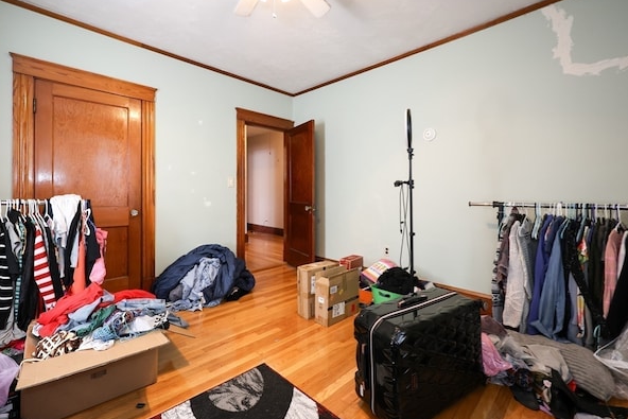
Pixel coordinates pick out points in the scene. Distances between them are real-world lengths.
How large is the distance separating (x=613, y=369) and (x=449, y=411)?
106 cm

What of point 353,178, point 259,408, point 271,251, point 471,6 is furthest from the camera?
point 271,251

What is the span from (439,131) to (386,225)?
113 cm

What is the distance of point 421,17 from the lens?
2402mm

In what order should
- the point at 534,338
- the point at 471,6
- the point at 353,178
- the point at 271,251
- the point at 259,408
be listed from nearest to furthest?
1. the point at 259,408
2. the point at 534,338
3. the point at 471,6
4. the point at 353,178
5. the point at 271,251

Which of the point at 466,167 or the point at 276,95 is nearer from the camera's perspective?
the point at 466,167

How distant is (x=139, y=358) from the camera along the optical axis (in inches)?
59.5

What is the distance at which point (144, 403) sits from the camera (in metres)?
1.42

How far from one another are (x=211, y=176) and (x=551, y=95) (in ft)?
10.7

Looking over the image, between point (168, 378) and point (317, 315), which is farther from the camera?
point (317, 315)

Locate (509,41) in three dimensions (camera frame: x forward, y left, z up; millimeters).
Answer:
(2406, -1627, 1400)

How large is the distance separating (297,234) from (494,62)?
2.89m

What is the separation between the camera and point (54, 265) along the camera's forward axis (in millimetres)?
1932

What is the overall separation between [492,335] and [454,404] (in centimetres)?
65

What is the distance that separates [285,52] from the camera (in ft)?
9.56

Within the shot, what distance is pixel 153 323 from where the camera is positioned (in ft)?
5.64

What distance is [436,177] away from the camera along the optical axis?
284 cm

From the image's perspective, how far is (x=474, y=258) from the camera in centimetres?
262

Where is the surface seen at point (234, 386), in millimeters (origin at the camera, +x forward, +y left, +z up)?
(1553, 451, -1001)

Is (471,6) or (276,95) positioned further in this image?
(276,95)

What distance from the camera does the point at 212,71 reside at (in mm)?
3251

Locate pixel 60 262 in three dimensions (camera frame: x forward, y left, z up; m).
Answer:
(1.97, 1.86, -0.39)

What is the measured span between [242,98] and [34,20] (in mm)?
1912
